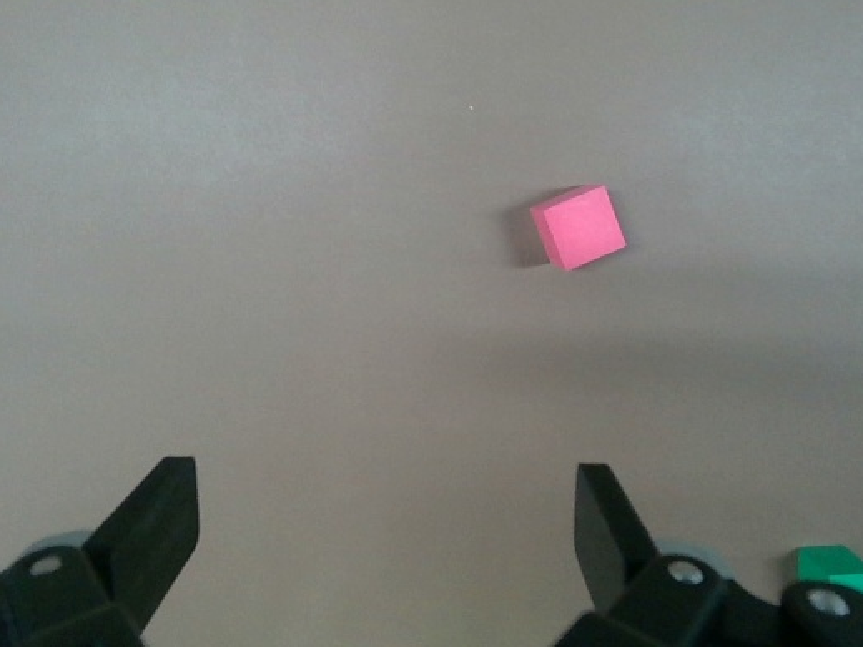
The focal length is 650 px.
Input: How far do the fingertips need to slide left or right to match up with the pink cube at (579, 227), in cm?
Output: 14.5 centimeters to the right.
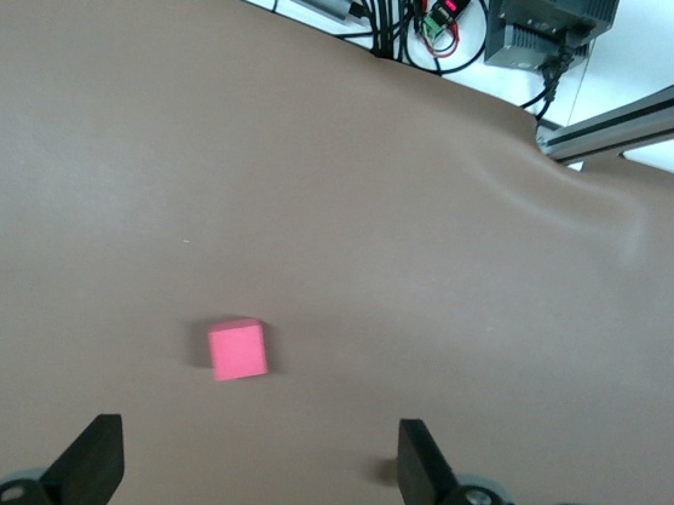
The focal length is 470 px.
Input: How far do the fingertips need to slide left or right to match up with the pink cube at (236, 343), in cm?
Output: 5.4 centimeters to the left.
